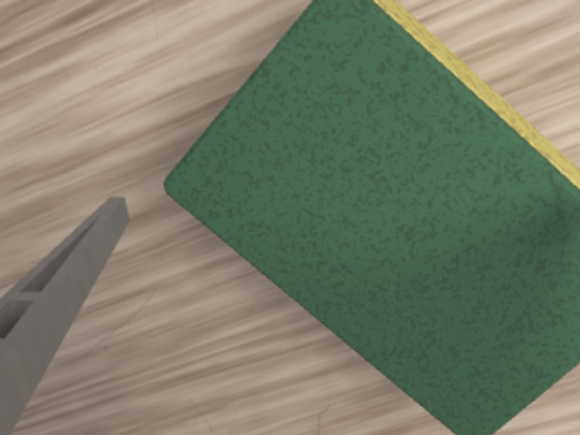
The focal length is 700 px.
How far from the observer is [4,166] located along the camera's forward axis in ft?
0.647

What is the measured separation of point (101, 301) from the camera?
0.207m

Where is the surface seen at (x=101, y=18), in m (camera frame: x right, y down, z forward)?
(-0.045, -0.049, 0.174)

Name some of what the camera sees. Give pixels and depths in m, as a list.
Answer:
- sponge (408, 211): 0.143 m

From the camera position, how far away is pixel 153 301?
0.202 m

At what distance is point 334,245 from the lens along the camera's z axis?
0.150 metres

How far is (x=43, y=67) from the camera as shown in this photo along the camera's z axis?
18.3 centimetres

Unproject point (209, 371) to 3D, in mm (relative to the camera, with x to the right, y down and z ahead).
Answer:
(-22, 43, 207)

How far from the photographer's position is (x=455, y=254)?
0.144 metres

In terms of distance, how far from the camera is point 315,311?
0.518ft

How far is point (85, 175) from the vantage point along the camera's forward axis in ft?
0.631
